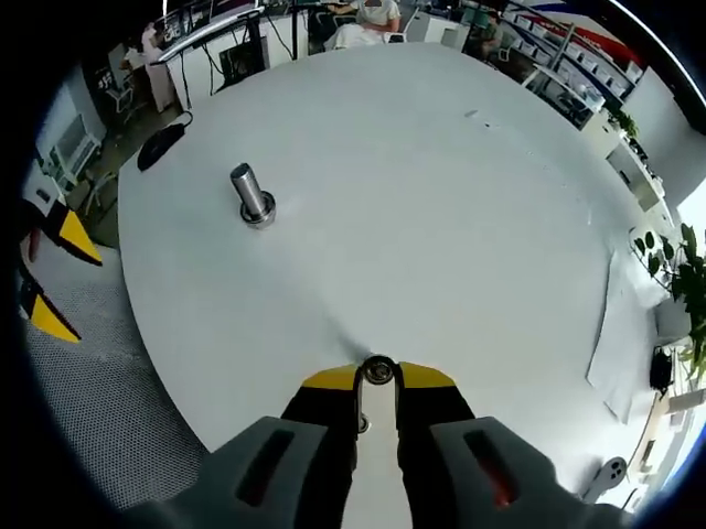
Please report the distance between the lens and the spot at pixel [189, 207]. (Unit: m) 0.211 meters
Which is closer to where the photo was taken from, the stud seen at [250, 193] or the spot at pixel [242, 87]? The stud seen at [250, 193]
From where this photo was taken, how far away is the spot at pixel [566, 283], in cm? 21.9 centimeters
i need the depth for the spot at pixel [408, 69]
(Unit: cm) 40.9 centimeters
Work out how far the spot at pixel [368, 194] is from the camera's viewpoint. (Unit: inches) 9.3 inches
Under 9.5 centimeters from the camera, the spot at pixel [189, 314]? No
